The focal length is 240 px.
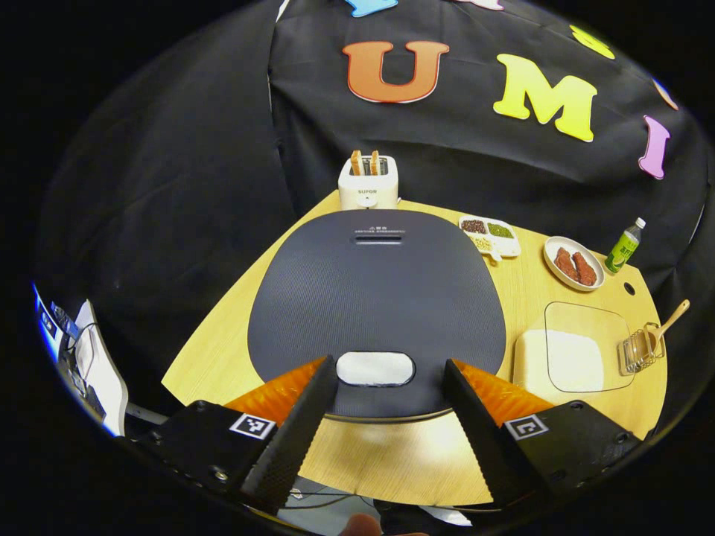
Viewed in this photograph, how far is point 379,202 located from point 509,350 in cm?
37.5

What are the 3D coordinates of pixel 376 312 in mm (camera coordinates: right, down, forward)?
(14, 39, 181)

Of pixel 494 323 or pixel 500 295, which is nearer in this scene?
pixel 494 323

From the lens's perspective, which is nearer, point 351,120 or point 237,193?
point 351,120

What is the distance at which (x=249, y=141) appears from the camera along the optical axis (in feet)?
2.061

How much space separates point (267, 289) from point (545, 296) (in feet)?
1.542

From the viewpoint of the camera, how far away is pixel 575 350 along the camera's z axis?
0.766ft

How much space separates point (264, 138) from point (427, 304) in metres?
0.815

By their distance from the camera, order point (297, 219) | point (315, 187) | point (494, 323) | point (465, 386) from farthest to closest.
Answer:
point (297, 219)
point (315, 187)
point (494, 323)
point (465, 386)

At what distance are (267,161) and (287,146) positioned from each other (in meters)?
0.096

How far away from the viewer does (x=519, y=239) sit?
49.1 cm

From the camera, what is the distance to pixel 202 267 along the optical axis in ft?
2.394

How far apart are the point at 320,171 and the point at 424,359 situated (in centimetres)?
79.6

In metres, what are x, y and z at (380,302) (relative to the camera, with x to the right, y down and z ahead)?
(0.018, 0.031, 0.187)

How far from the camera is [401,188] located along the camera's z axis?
704mm

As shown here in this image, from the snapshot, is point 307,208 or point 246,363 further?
point 307,208

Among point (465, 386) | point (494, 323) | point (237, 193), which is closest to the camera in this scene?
point (465, 386)

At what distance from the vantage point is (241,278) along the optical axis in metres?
0.456

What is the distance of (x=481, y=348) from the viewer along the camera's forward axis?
0.146 metres

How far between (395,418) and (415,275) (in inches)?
5.27

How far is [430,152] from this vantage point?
592 mm

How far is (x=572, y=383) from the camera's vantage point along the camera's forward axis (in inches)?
7.74

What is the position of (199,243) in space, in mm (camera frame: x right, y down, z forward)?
(-548, -95, 679)
